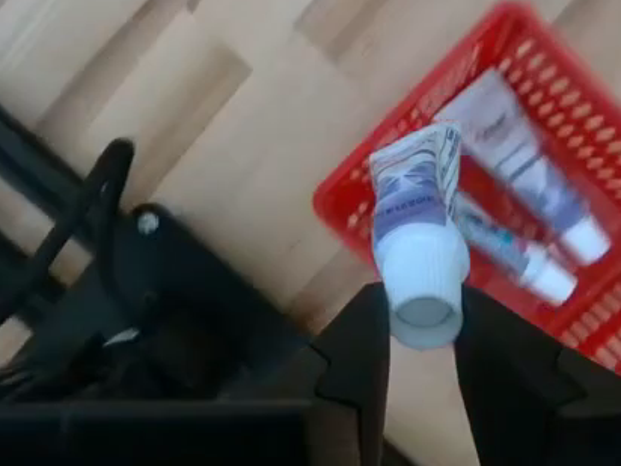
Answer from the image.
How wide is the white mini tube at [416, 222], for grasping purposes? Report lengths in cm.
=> 2.1
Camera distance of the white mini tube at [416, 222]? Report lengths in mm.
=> 111
